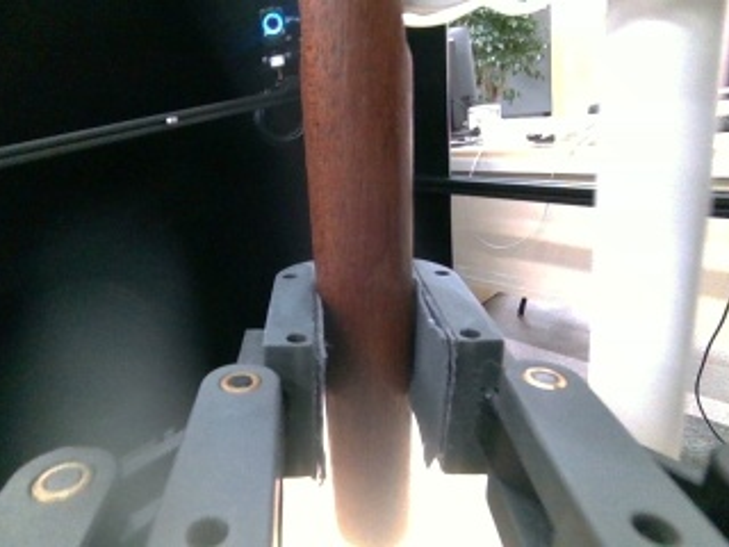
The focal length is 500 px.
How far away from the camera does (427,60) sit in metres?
1.217

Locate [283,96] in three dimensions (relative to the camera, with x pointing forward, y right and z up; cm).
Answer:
(141.7, -23.7, 51.2)

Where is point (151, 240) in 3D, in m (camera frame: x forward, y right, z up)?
(1.248, -0.558, 0.086)

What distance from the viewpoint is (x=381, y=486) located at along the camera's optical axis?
0.120 m

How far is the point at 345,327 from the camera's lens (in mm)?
97

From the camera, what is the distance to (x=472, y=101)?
6.762 feet

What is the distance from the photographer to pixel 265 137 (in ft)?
4.702

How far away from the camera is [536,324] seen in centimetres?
195.3

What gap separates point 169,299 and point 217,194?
0.320 meters

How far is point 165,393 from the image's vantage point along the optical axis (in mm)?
1349

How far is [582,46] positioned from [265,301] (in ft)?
9.962

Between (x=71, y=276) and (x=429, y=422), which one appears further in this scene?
(x=71, y=276)

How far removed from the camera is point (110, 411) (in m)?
1.245

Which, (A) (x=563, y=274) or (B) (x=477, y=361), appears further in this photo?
(A) (x=563, y=274)

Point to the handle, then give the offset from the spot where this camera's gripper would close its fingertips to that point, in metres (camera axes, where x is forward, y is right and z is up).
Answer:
(358, 229), offset (-0.022, 0.001, 0.014)

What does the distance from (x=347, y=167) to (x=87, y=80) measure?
4.095ft

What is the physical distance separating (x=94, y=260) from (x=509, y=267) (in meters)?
1.256
